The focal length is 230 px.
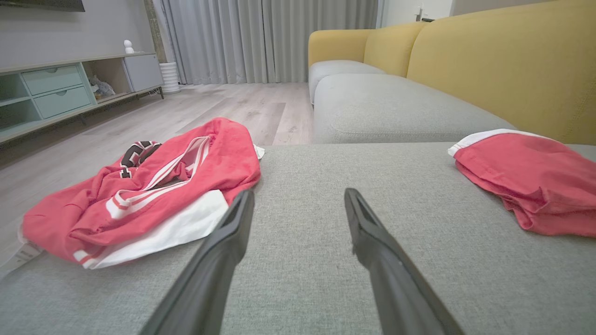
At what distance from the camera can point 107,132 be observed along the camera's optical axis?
1.672 m

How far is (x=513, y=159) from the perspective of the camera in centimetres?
25.2

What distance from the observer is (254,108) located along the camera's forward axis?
2144 millimetres

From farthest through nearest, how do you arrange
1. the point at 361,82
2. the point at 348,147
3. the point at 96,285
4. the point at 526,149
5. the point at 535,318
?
1. the point at 361,82
2. the point at 348,147
3. the point at 526,149
4. the point at 96,285
5. the point at 535,318

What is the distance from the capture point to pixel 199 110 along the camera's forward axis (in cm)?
212.0

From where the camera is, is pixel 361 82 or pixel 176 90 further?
pixel 176 90

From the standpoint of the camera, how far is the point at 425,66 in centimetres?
125.7

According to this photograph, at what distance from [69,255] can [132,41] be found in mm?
3359

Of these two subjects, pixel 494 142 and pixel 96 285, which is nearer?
pixel 96 285

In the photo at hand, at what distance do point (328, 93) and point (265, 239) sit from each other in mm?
914

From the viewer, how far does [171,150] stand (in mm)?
336

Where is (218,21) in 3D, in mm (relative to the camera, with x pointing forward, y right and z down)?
(3136, -1123, -2212)

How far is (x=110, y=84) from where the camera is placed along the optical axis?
211.2 cm

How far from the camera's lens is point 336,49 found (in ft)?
8.318

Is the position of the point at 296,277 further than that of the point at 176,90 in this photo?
No

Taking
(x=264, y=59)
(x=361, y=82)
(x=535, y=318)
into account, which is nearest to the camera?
(x=535, y=318)

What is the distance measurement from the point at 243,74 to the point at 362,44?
1.845m

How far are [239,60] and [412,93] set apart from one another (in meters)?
3.205

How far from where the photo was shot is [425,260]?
0.189m

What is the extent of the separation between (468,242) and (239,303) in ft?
0.669

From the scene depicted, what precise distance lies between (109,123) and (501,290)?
8.133 feet

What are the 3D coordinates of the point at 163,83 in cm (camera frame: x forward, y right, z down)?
(257.6, -155.8, -109.0)

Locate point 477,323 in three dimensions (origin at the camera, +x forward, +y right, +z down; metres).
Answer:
(0.148, 0.122, 0.099)
